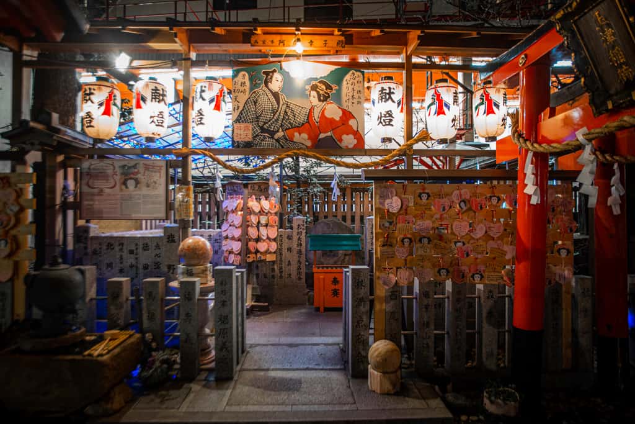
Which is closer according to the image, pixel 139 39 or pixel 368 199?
pixel 139 39

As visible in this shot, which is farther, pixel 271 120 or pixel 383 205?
pixel 271 120

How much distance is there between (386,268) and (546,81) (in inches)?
148

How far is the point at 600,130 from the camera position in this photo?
3.50 metres

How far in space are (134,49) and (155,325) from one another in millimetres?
5406

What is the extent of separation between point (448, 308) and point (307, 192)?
31.5 feet

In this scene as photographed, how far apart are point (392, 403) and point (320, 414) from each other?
3.39ft

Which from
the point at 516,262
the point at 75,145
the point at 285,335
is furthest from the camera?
the point at 285,335

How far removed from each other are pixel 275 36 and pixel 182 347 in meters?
6.02

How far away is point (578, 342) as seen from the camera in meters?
5.05

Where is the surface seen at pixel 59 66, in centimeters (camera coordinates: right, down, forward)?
(-514, -290, 612)

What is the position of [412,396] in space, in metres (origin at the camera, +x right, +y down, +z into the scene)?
(1.38, 2.70, 4.48)

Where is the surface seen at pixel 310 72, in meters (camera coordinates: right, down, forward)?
(-0.15, -2.84, 6.27)

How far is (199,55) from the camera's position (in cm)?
1288

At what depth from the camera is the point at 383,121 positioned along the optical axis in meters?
6.17

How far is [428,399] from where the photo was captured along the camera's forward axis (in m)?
4.43

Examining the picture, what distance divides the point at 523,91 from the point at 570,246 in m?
2.71

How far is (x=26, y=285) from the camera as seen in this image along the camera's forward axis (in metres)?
4.37

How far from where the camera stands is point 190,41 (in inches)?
245

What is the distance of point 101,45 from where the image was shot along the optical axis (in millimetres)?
6125

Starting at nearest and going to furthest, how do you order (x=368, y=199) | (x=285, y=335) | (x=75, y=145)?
(x=75, y=145)
(x=285, y=335)
(x=368, y=199)

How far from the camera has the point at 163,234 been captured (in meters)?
8.20

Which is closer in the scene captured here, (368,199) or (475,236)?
(475,236)
